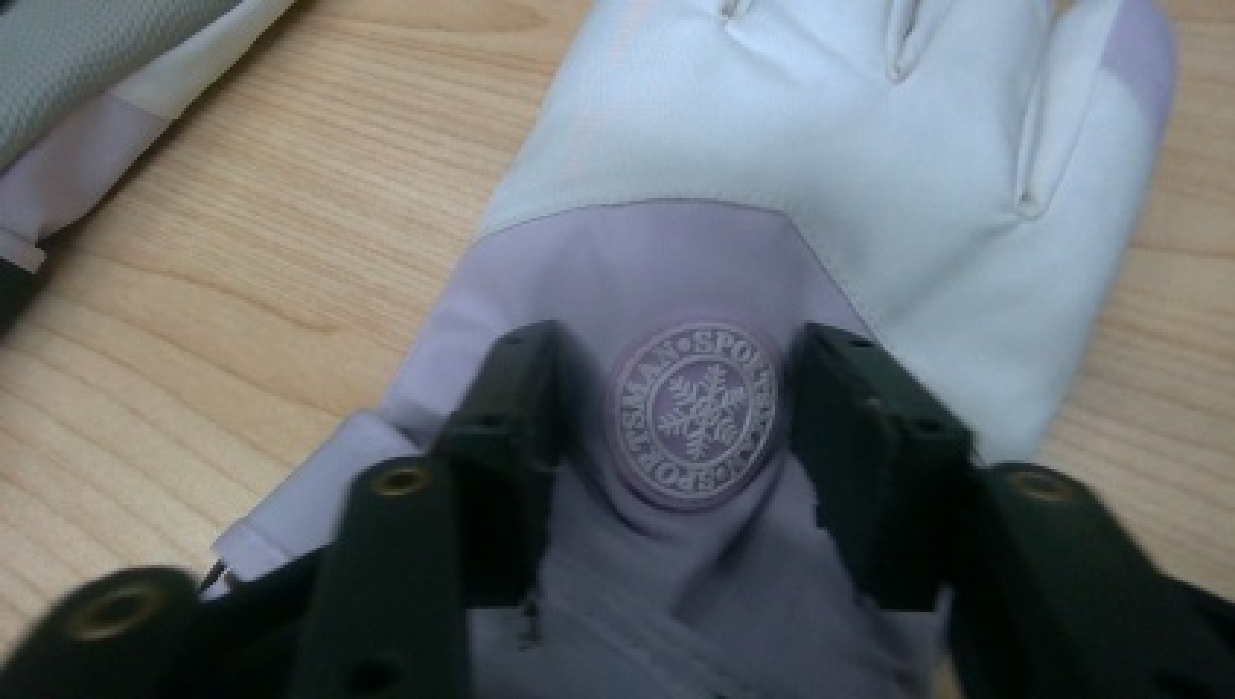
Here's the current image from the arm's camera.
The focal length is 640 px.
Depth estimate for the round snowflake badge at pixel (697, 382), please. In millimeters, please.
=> 92 mm from the camera.
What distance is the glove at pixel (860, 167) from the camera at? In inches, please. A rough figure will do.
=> Roughly 4 in.
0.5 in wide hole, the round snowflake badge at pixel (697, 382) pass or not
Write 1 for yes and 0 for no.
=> 0
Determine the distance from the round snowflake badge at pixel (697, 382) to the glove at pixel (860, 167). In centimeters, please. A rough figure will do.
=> I get 4 cm.
